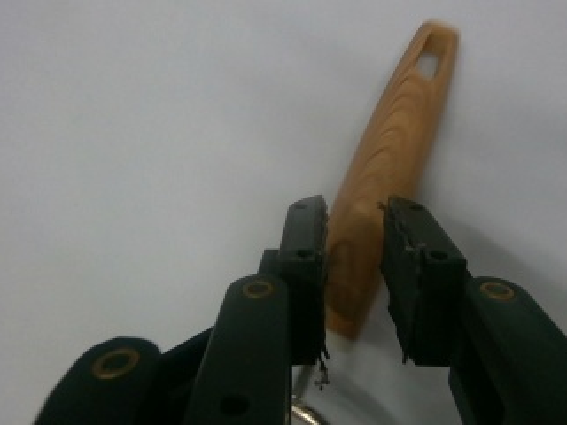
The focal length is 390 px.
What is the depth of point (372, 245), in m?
0.101
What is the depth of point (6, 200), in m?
0.165
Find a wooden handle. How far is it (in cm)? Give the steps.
Location: (383, 172)
Opposite edges: (352, 164), (415, 189)
Size in the image = √((415 − 352)² + (189 − 164)²) = 68 px
True size ≈ 1.9 cm
Depth = focal length × true size / size in the image = 390 × 1.9 / 68 = 10.9 cm
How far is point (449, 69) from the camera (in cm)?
13.9
